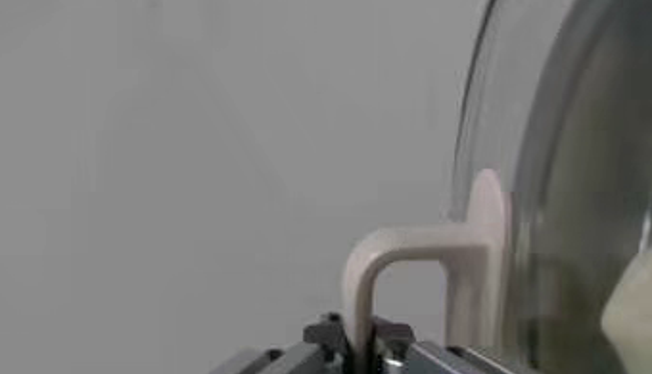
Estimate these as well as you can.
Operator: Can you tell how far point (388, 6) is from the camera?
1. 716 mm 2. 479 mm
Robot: 2
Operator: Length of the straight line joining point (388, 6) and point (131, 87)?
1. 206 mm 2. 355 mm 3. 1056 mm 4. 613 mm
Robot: 1
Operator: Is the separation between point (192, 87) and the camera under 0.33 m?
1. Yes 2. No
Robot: 2
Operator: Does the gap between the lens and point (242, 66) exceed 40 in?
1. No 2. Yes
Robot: 1
